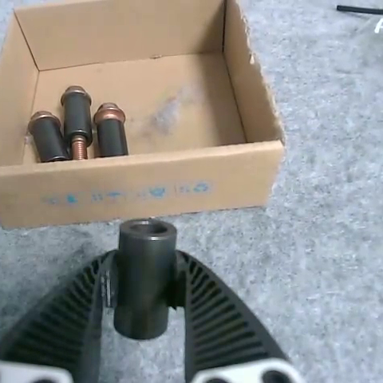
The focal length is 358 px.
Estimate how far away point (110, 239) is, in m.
0.198
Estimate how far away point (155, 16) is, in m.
0.259
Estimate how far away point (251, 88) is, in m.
0.212
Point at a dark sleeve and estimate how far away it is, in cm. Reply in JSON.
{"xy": [145, 281], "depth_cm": 11.8}
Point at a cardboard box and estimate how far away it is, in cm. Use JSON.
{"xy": [140, 190], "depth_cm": 18.2}
